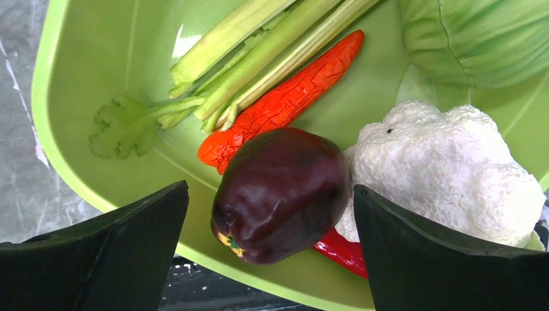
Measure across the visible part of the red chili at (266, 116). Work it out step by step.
Actual size ≈ 13.5 cm
Edges: (204, 163), (360, 48)
Size in the image = sqrt((360 - 204)^2 + (163 - 48)^2) = 194 px
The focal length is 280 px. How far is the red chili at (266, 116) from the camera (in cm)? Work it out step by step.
Depth = focal length * actual size / size in the image = 280 * 13.5 / 194 = 19.5 cm
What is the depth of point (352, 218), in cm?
17.9
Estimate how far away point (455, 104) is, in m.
0.207
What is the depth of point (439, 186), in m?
0.147
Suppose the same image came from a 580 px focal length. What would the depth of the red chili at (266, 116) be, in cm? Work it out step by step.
Depth = focal length * actual size / size in the image = 580 * 13.5 / 194 = 40.4 cm
